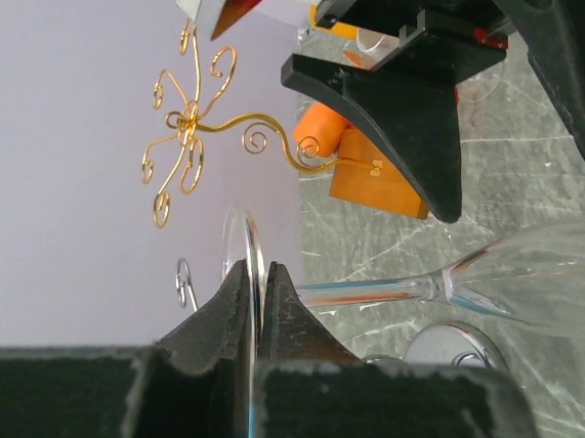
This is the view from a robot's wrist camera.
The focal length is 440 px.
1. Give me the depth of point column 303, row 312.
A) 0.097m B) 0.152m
A
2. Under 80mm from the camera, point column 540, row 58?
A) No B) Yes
A
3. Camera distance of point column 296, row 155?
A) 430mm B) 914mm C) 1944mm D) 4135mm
B
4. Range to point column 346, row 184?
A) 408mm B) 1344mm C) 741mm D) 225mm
C
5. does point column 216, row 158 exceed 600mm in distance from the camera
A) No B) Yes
B
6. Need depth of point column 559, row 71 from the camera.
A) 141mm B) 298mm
A
